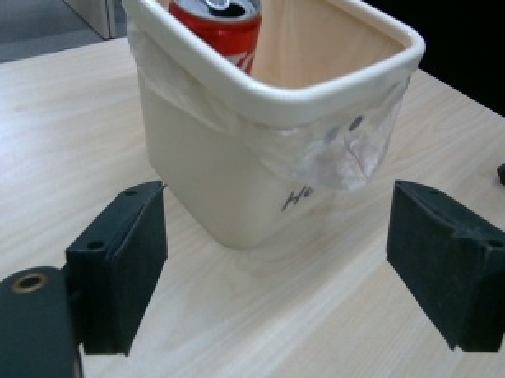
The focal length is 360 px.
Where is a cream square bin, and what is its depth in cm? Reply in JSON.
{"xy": [250, 135], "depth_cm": 18.5}
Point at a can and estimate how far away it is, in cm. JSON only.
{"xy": [216, 9], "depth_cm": 21.0}
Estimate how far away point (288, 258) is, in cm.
28.0
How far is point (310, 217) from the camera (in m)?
0.311
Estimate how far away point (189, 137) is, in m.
0.237
